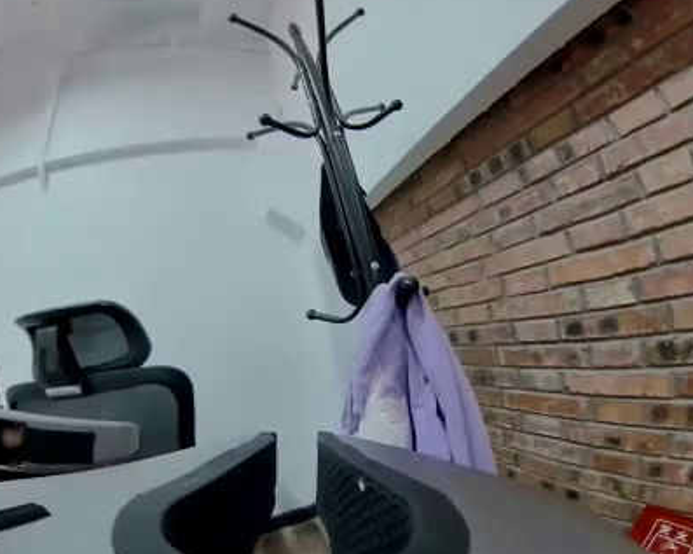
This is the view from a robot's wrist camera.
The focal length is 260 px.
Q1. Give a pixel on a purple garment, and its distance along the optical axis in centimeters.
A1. 414,371, 30.2 centimetres

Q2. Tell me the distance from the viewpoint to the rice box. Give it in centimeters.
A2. This photo doesn't show any rice box.

